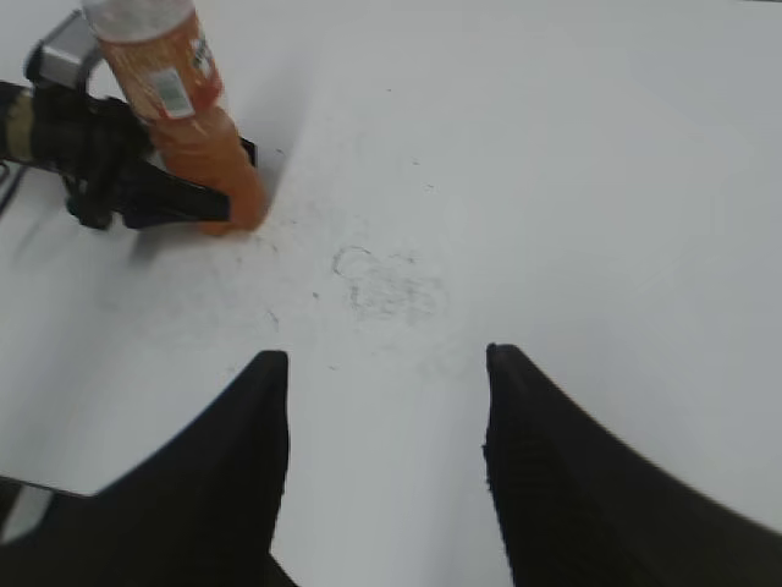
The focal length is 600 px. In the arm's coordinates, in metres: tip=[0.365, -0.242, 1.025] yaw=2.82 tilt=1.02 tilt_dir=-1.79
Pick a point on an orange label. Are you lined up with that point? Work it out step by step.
Orange label: at (166, 73)
Spot straight below the gripper: (460, 571)
Gap right in the picture ≈ -0.140 m
Gap up in the picture ≈ 0.243 m
Picture right, in the arm's axes = (cos(yaw), sin(yaw)) = (cos(2.82), sin(2.82)) = (-0.949, 0.316)
Picture up, in the arm's axes = (-sin(yaw), cos(yaw)) = (-0.316, -0.949)
Move = gap right * picture right + gap up * picture up = -0.140 * (-0.949, 0.316) + 0.243 * (-0.316, -0.949) = (0.056, -0.275) m
Target = tip + move = (0.365, -0.242) + (0.056, -0.275) = (0.421, -0.517) m
Distance to move = sqrt(0.056^2 + (-0.275)^2) = 0.281 m
Lined up (within 0.02 m)? 0.281 >= 0.02, so no
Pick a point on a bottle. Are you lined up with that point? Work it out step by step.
Bottle: at (153, 42)
Spot straight below the gripper: (460, 571)
Gap right in the picture ≈ -0.139 m
Gap up in the picture ≈ 0.246 m
Picture right, in the arm's axes = (cos(yaw), sin(yaw)) = (cos(2.82), sin(2.82)) = (-0.949, 0.316)
Picture up, in the arm's axes = (-sin(yaw), cos(yaw)) = (-0.316, -0.949)
Move = gap right * picture right + gap up * picture up = -0.139 * (-0.949, 0.316) + 0.246 * (-0.316, -0.949) = (0.054, -0.277) m
Target = tip + move = (0.365, -0.242) + (0.054, -0.277) = (0.419, -0.519) m
Distance to move = sqrt(0.054^2 + (-0.277)^2) = 0.282 m
Lined up (within 0.02 m)? 0.282 >= 0.02, so no
